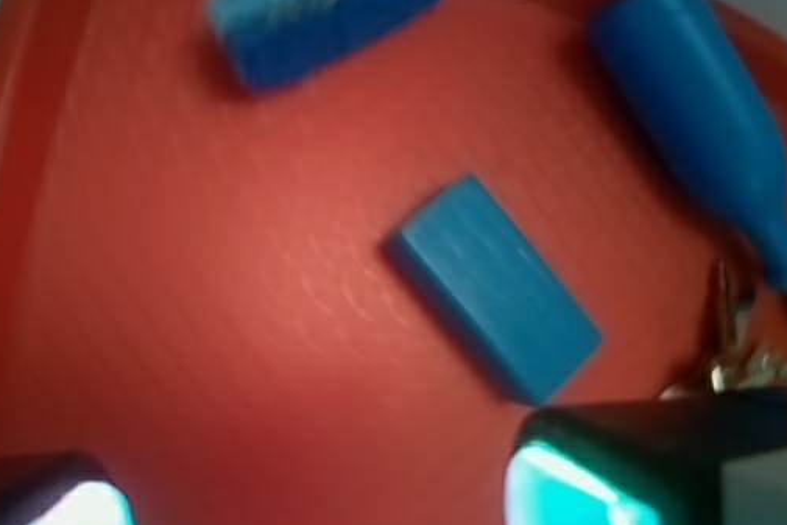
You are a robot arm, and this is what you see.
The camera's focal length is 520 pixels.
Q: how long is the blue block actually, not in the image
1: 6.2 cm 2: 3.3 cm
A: 1
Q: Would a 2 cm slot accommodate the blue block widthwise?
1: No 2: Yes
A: 1
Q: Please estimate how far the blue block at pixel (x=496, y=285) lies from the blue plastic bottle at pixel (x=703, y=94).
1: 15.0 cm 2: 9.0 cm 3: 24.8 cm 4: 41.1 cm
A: 2
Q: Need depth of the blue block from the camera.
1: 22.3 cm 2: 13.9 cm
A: 2
